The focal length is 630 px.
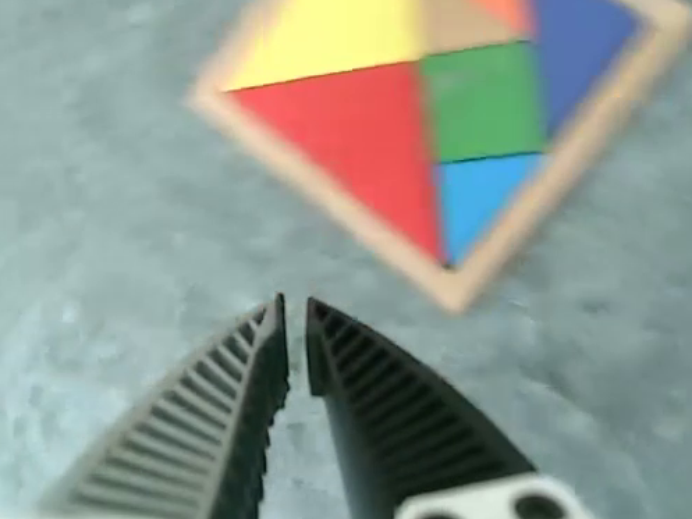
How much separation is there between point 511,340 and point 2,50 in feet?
0.715

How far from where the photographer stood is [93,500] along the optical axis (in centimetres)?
7.9

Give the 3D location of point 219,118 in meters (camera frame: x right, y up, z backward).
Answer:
(-0.045, 0.050, -0.221)

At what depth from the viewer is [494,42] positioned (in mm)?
194

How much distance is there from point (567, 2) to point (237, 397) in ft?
0.524

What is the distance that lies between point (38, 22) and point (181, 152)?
0.080m

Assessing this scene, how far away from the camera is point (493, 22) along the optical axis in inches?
7.64

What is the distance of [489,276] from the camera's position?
0.201m

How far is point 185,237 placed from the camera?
0.225m

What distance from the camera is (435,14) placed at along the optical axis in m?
0.197

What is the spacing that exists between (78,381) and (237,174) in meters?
0.095

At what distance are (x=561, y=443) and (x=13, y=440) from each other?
19.2 centimetres

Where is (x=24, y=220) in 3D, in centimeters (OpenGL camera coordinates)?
(-12.2, 1.5, -23.9)

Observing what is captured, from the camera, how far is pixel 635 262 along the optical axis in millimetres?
193

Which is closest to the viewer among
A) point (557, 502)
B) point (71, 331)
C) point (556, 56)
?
point (557, 502)

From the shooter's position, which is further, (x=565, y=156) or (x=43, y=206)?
(x=43, y=206)

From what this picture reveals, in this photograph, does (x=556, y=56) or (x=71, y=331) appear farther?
(x=71, y=331)

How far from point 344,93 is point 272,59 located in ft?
0.095

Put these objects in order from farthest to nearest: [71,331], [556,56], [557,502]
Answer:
[71,331] → [556,56] → [557,502]

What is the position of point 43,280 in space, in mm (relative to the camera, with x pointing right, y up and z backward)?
(-112, -8, -236)

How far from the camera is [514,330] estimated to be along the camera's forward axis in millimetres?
201

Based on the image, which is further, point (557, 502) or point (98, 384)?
point (98, 384)

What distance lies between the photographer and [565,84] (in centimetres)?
19.2
